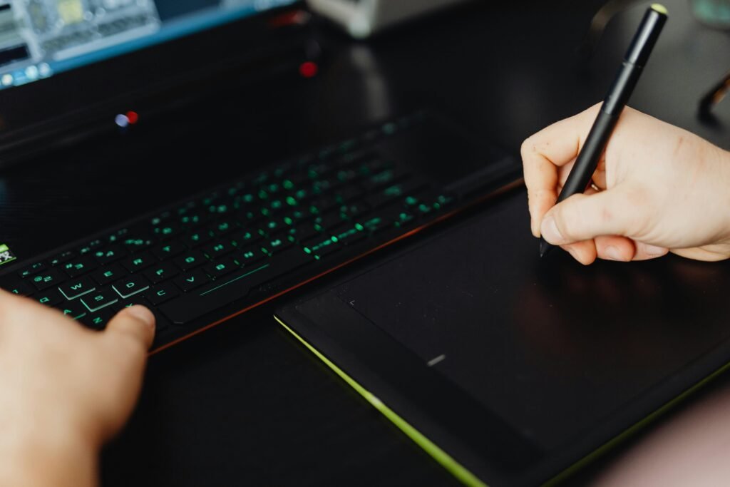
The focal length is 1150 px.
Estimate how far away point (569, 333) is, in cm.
56.8
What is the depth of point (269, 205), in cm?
65.0
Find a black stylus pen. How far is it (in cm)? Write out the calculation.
Position in the image: (612, 107)
Edge pixels: (540, 255), (661, 6)
Apparent span = √((661 - 540)² + (255 - 6)²) = 277 px
True span ≈ 14.1 cm
Depth = focal length · true span / apparent span = 1150 · 14.1 / 277 = 58.5 cm
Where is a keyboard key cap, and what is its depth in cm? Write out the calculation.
Position in the image: (232, 287)
Edge pixels: (165, 315), (308, 255)
Apparent span = √((308 - 165)² + (315 - 255)²) = 155 px
True span ≈ 8.0 cm
Depth = focal length · true span / apparent span = 1150 · 8.0 / 155 = 59.4 cm
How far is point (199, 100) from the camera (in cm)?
78.8
